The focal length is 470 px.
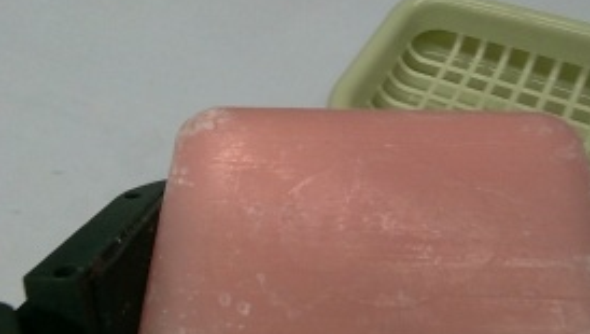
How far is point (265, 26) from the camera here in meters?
0.243

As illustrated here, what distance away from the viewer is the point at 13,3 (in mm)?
297

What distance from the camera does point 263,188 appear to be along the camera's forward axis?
0.247 ft

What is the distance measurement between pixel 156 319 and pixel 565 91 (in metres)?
0.166

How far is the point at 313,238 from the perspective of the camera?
0.229ft

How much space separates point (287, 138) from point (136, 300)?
36 millimetres

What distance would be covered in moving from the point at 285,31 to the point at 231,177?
176mm

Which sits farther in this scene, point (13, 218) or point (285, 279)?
point (13, 218)

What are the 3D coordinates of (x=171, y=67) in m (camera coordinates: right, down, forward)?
(-0.060, -0.048, 0.237)

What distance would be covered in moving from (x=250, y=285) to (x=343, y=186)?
21 mm

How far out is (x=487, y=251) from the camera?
0.067 m

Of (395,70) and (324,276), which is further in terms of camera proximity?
(395,70)

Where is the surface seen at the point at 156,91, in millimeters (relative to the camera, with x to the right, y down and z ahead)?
(-65, -35, 229)

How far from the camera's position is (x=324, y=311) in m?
0.064

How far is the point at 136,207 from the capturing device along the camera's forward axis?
0.083 metres

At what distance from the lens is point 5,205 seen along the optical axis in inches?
8.06

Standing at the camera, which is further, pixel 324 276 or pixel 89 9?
pixel 89 9
